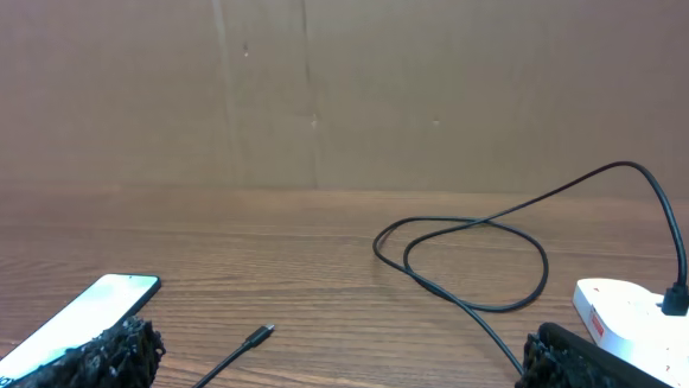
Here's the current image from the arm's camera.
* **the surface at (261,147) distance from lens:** 651 millimeters
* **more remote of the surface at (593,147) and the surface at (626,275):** the surface at (593,147)
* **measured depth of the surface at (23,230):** 574 millimeters
